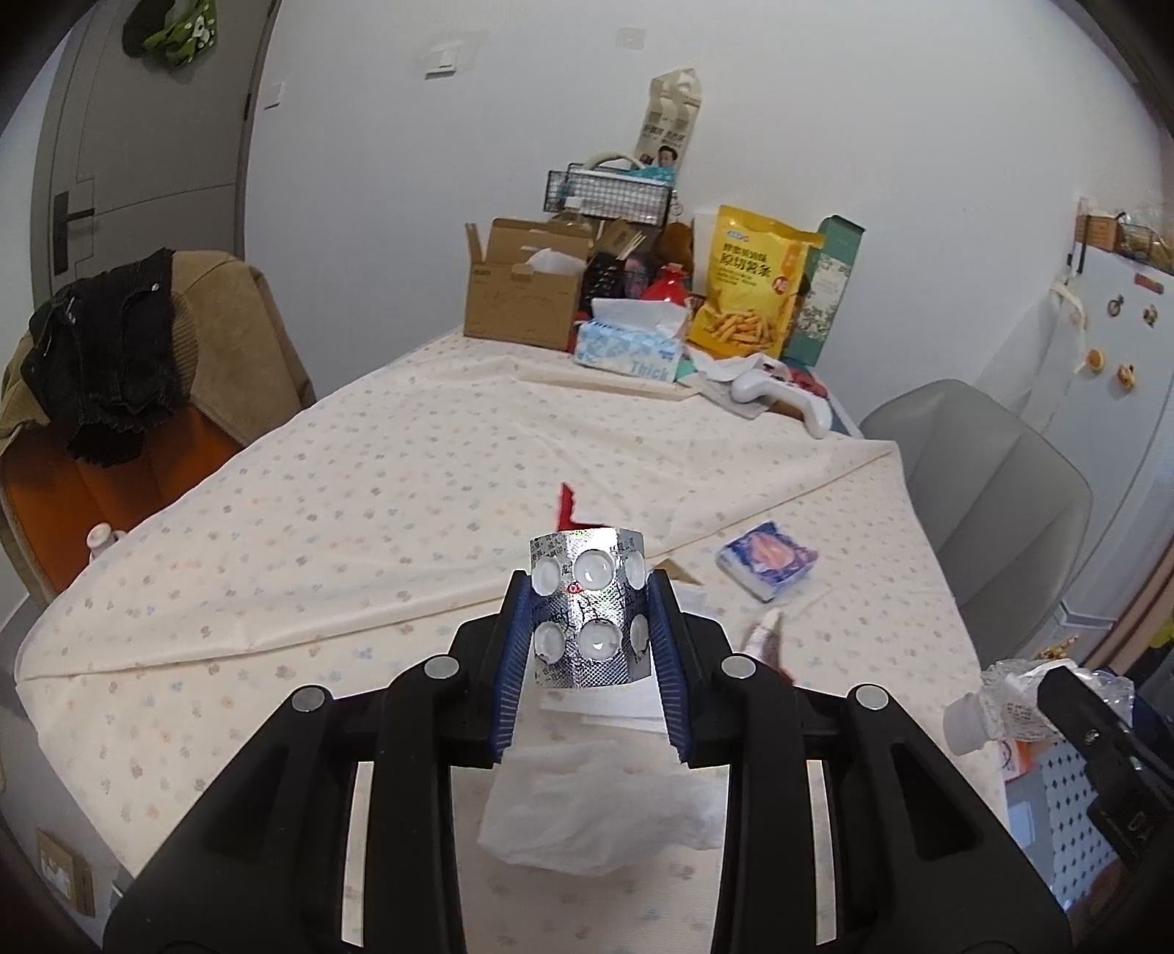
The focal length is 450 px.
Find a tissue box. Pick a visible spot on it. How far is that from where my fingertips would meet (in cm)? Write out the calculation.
Where the fingertips would meet: at (585, 587), depth: about 13.1 cm
Tissue box: at (629, 352), depth: about 57.9 cm
Forward = object depth - fingertip depth = 57.9 - 13.1 = 44.8 cm
Right of the fingertips: about 5.7 cm
Down from the fingertips: about -18.9 cm
Distance = sqrt(forward^2 + right^2 + down^2) = sqrt(44.8^2 + 5.7^2 + (-18.9)^2) = 49.0 cm
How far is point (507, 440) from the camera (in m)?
0.42
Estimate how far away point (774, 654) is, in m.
0.26
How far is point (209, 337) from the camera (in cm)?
39.8
